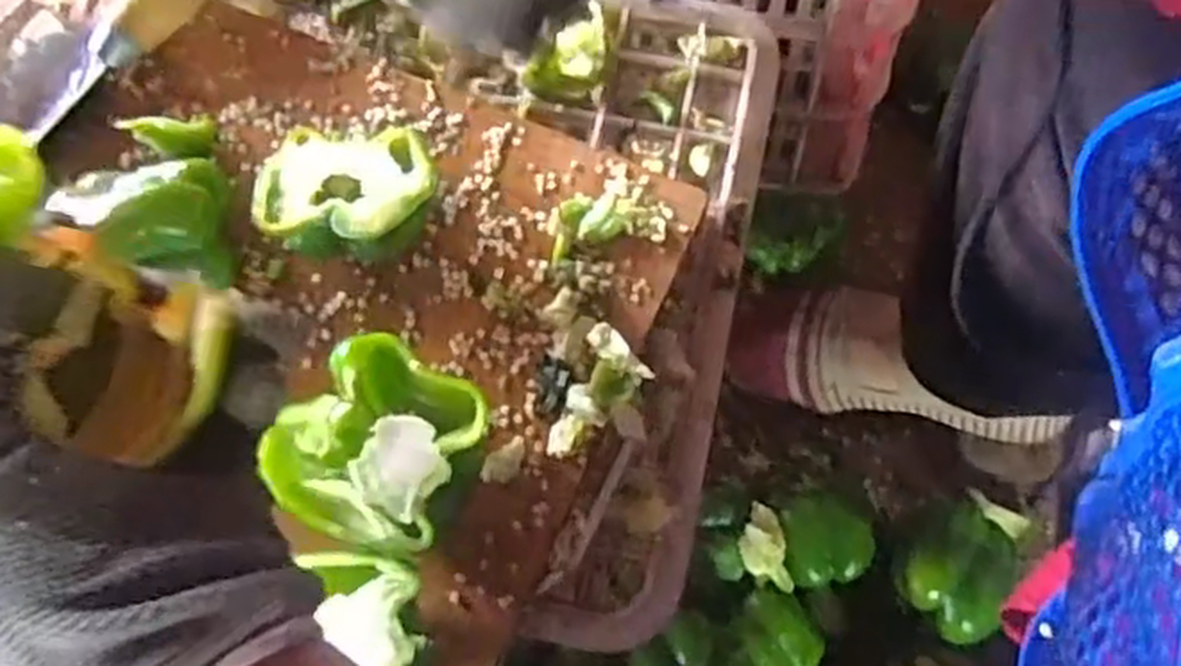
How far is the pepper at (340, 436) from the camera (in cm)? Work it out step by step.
Edges: (414, 354), (307, 526)
True size ~ 8.5 cm
Size in pixels = sqrt((414 - 307)**2 + (526 - 354)**2) = 203 px
Focal length ~ 1020 px
Distance = focal length * true size / size in pixels = 1020 * 8.5 / 203 = 42.7 cm
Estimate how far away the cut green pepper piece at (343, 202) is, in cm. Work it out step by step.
Edges: (252, 188), (437, 188)
True size ~ 8.4 cm
Size in pixels = 437 - 252 = 185 px
Distance = focal length * true size / size in pixels = 1020 * 8.4 / 185 = 46.3 cm
